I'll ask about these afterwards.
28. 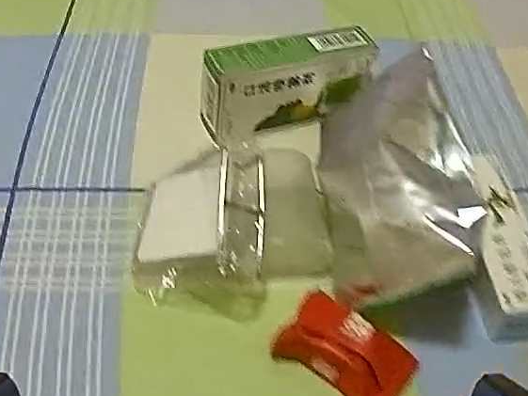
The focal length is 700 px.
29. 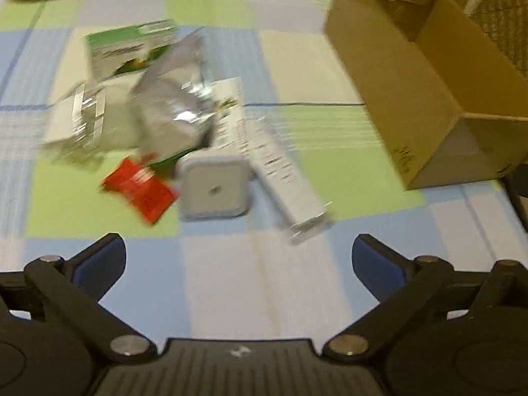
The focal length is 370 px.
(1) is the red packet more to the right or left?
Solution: left
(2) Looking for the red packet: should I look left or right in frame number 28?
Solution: right
